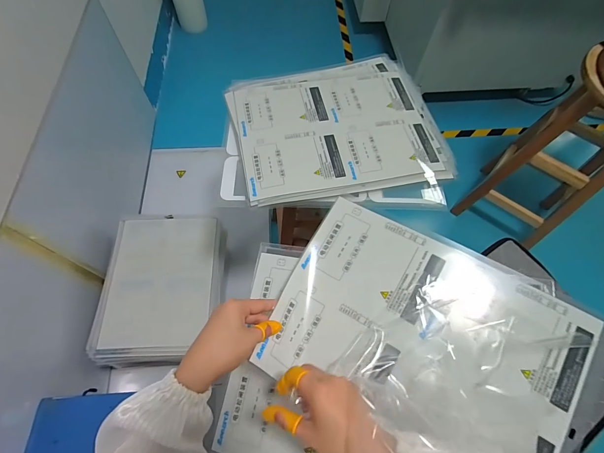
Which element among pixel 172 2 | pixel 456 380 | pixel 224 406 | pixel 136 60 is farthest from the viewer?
pixel 172 2

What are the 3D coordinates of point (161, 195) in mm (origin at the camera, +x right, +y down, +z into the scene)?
(-598, -131, 1346)

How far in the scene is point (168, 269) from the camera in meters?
0.933

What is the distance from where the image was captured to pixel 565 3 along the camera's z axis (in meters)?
1.196

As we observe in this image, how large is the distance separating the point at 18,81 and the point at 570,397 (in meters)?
1.334

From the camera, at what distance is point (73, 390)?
0.826 meters

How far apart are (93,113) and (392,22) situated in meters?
1.360

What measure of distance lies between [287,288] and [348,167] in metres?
0.266

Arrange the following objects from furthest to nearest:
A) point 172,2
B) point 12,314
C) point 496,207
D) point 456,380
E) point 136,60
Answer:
point 172,2
point 136,60
point 496,207
point 12,314
point 456,380

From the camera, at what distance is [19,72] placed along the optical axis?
2.837 feet

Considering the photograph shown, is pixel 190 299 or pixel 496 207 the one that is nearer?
pixel 190 299

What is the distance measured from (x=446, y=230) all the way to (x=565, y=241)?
2.400ft

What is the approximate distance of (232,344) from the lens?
34.8 cm

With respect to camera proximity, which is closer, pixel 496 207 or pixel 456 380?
pixel 456 380

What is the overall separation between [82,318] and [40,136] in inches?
19.34

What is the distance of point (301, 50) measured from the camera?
7.953 ft

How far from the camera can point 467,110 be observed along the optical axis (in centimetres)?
179.1

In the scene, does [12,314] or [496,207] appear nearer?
[12,314]

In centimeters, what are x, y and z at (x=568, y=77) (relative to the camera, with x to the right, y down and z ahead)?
(115.9, -65.1, 137.7)

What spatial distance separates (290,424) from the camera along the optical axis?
324mm

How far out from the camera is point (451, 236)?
1221 millimetres

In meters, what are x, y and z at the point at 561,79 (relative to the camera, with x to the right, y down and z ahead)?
(1.158, -0.659, 1.412)

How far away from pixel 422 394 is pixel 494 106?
1.805 m
